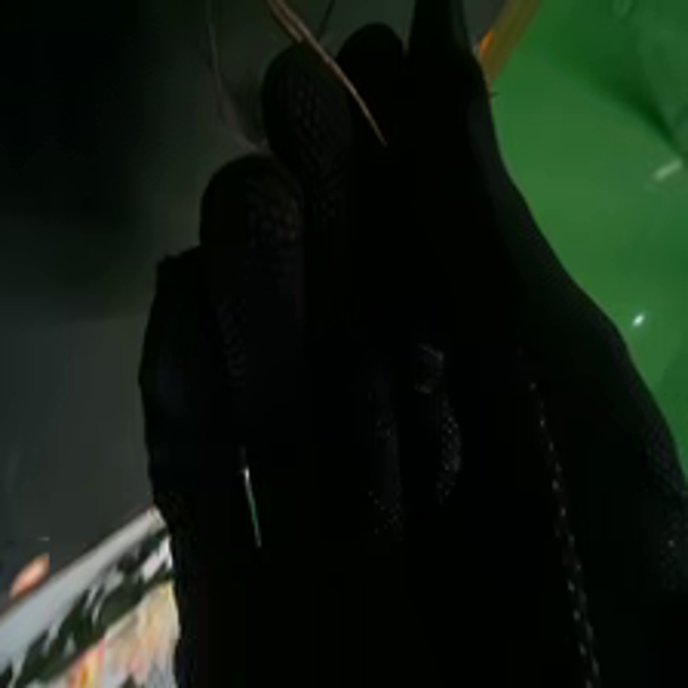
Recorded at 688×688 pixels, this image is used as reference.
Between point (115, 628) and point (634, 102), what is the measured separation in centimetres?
133.9

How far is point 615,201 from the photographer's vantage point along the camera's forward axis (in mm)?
1034

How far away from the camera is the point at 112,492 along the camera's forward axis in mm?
202

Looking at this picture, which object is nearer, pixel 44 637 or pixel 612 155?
pixel 44 637

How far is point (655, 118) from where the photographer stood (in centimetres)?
98.1

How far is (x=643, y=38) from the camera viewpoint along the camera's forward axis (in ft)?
3.154

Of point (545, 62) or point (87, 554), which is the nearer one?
point (87, 554)

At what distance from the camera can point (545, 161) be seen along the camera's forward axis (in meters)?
1.058

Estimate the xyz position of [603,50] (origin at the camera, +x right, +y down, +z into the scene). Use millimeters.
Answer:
(738, -472, 991)

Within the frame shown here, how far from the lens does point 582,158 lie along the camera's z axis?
3.407 ft

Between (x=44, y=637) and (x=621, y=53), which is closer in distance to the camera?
(x=44, y=637)

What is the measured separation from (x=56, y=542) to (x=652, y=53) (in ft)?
4.490

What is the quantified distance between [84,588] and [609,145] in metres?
1.304

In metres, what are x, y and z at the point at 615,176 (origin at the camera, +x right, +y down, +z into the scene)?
(0.800, -0.277, 1.025)

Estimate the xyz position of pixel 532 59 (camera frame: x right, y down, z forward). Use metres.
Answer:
(0.555, -0.475, 1.031)

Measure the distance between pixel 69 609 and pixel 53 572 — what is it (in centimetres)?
3.7

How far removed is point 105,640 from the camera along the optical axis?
27.7 cm

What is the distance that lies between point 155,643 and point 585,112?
1253mm

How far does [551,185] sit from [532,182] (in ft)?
0.178

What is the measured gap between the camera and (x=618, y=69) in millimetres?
986

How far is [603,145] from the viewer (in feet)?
3.351
